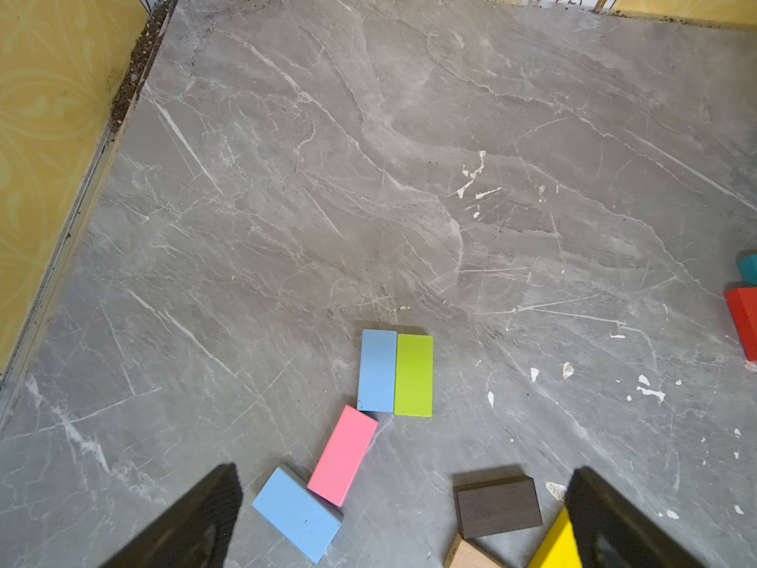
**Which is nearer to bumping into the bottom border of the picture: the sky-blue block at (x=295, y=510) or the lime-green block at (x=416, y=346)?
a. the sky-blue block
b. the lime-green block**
a

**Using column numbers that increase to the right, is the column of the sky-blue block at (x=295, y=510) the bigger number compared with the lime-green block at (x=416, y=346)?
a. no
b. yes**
a

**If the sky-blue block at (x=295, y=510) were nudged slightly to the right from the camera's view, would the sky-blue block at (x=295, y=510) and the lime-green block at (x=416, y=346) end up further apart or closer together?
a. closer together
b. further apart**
a

